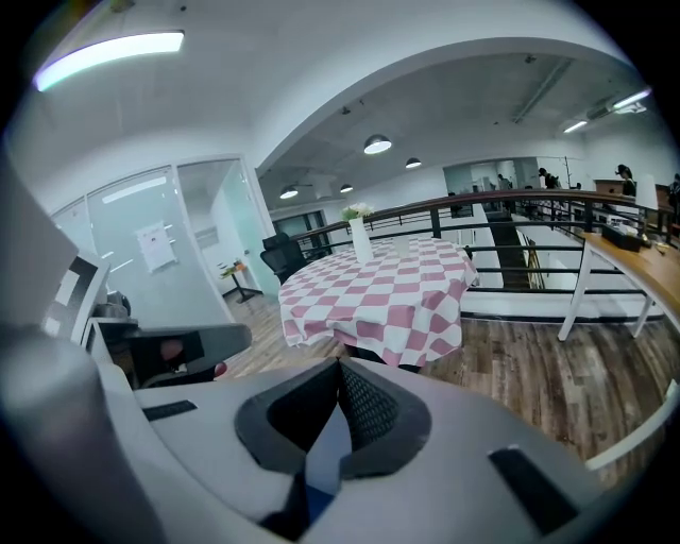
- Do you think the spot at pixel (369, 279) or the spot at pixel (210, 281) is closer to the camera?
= spot at pixel (369, 279)
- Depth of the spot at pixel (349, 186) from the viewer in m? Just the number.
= 5.28
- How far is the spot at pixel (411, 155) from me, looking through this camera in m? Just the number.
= 3.94
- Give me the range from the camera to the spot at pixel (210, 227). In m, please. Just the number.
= 3.19
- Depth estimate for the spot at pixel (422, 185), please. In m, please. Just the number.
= 4.65
